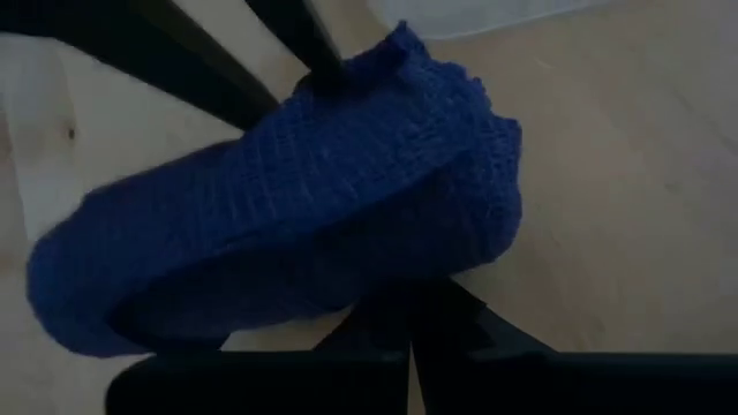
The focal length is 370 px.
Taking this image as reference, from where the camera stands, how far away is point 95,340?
0.272ft

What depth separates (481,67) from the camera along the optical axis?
0.117 metres

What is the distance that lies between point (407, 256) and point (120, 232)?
58 mm

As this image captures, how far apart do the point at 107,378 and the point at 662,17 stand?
22.0cm

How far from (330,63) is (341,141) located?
0.62 inches

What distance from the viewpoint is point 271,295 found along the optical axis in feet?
0.270

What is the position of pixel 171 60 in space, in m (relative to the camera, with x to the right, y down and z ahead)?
(-0.037, -0.027, 0.067)

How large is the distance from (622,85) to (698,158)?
0.027 metres

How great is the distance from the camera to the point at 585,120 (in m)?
0.103

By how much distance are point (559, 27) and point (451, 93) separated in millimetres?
71

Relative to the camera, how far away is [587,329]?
93mm

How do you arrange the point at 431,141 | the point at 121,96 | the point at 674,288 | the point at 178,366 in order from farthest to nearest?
the point at 121,96, the point at 674,288, the point at 431,141, the point at 178,366

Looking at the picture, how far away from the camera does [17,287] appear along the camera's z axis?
17.0cm

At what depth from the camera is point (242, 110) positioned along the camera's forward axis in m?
0.073

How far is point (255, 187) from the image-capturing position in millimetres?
67

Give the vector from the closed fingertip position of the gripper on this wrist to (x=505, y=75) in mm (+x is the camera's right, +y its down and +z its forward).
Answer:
(30, -59, 4)

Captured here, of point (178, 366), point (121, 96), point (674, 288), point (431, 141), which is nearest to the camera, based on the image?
point (178, 366)

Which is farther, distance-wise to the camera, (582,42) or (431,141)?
(582,42)

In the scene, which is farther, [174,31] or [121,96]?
[121,96]

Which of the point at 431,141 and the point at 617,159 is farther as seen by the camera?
the point at 617,159

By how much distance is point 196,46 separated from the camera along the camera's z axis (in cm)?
6.8

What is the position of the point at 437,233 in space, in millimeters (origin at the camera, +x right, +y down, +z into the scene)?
(12, 5, 72)

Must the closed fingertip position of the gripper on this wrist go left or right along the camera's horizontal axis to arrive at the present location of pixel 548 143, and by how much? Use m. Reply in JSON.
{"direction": "right", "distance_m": 0.039}

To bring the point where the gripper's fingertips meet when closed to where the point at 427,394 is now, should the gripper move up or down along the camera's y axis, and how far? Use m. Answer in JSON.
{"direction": "down", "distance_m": 0.022}

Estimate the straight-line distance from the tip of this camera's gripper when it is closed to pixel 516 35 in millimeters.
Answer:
80

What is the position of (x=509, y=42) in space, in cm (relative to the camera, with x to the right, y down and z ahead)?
(4.2, -5.2, 11.5)

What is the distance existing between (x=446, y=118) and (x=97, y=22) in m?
0.062
